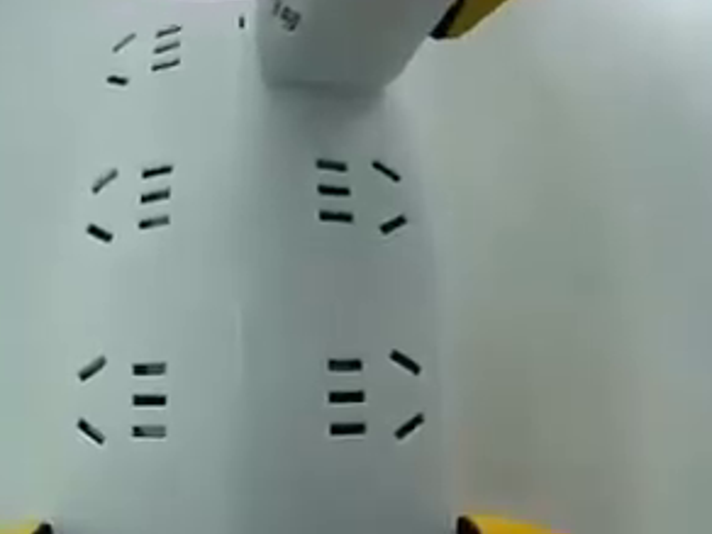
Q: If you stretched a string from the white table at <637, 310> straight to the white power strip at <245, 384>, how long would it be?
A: distance from the white table at <637, 310> to the white power strip at <245, 384> is roughly 0.133 metres
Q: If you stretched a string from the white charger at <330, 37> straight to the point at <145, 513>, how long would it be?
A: distance from the white charger at <330, 37> to the point at <145, 513> is roughly 0.109 metres
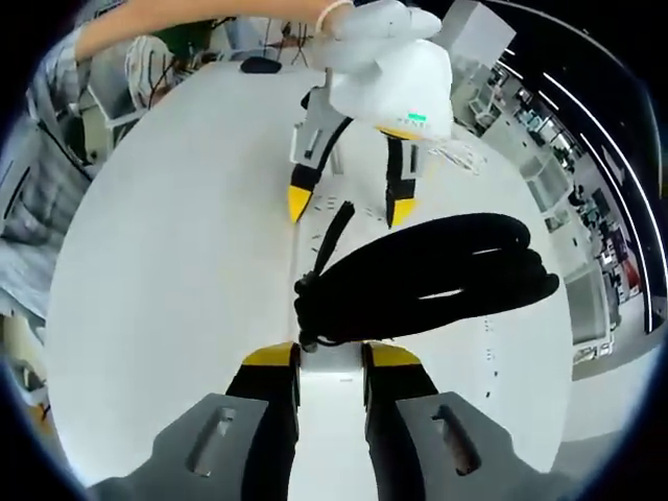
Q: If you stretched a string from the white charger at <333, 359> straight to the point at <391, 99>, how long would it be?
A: distance from the white charger at <333, 359> to the point at <391, 99> is roughly 0.129 metres
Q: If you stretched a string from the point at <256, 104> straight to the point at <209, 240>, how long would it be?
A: distance from the point at <256, 104> to the point at <209, 240> is roughly 0.272 metres
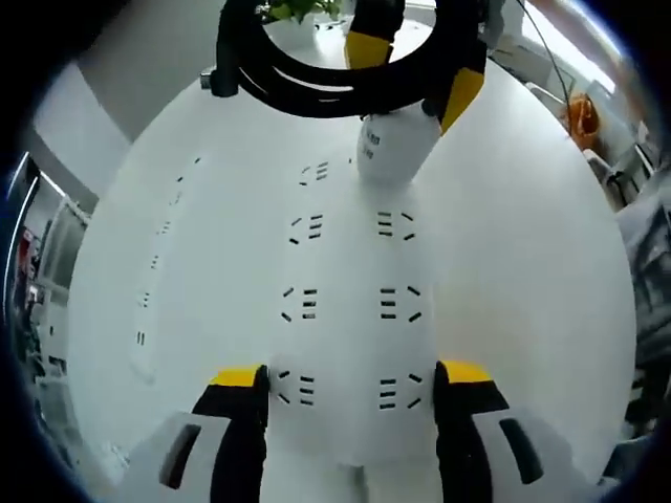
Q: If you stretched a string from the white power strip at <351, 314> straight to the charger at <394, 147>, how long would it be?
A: distance from the white power strip at <351, 314> to the charger at <394, 147> is roughly 0.087 metres
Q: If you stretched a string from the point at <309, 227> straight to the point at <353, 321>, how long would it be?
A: distance from the point at <309, 227> to the point at <353, 321> is roughly 0.063 metres
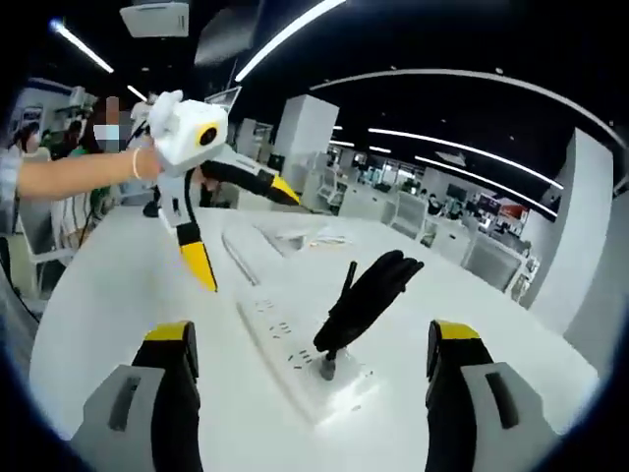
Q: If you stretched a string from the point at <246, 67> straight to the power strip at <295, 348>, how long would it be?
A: distance from the point at <246, 67> to the power strip at <295, 348> is roughly 4.131 metres
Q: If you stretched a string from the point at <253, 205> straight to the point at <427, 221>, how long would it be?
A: distance from the point at <253, 205> to the point at <427, 221> is roughly 1.940 metres
